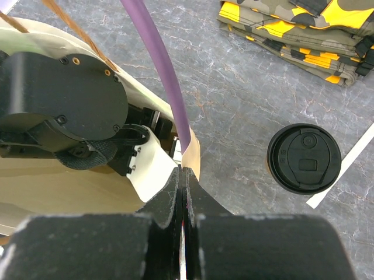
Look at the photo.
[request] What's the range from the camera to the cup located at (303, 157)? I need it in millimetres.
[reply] Approx. 272 millimetres.
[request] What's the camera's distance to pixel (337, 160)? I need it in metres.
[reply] Approx. 0.269 metres.
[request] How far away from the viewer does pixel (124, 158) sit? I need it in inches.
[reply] Approx. 8.8 inches.
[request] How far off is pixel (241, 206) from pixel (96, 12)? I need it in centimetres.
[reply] Approx. 48.1 centimetres.
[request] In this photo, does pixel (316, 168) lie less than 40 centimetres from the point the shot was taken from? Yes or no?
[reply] Yes.
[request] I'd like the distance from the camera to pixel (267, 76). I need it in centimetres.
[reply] Approx. 40.2 centimetres.
